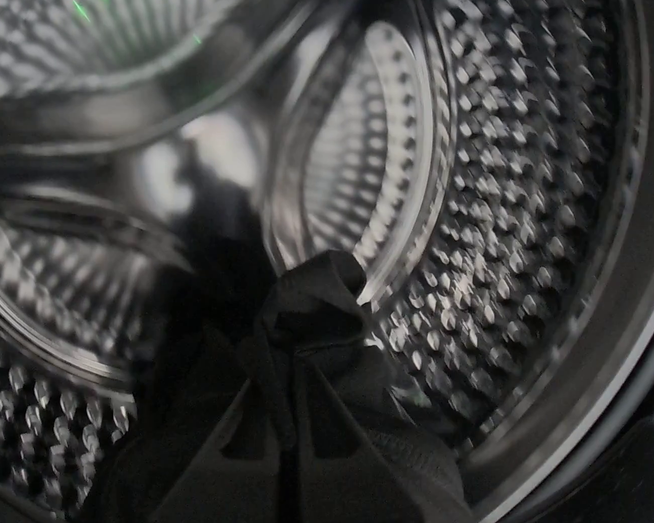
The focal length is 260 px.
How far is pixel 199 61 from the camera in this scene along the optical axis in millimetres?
109

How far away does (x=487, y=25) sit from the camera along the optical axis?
14.5cm

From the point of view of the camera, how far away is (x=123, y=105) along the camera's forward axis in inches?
4.01

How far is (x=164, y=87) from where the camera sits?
0.355 feet

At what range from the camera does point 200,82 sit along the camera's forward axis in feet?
0.378

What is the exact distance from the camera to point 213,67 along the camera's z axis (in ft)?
0.374
